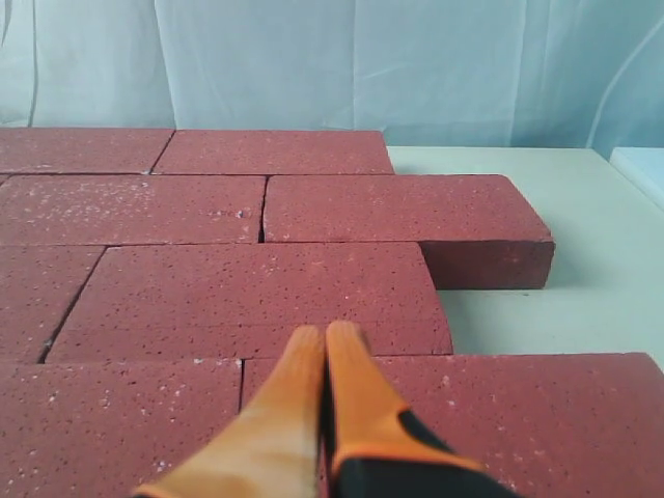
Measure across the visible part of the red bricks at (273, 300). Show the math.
Physical span ≈ 23.5 cm
Endpoints: (76, 304), (438, 297)
Apparent span = sqrt((438 - 76)^2 + (304 - 297)^2) = 362 px
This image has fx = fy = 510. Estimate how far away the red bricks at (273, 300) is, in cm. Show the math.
Depth = focal length * physical span / apparent span = 510 * 23.5 / 362 = 33.1 cm
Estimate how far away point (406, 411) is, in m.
0.082
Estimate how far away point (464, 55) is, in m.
0.652
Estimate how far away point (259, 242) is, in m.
0.402
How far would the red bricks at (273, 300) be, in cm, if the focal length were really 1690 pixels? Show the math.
Depth = focal length * physical span / apparent span = 1690 * 23.5 / 362 = 109.7 cm
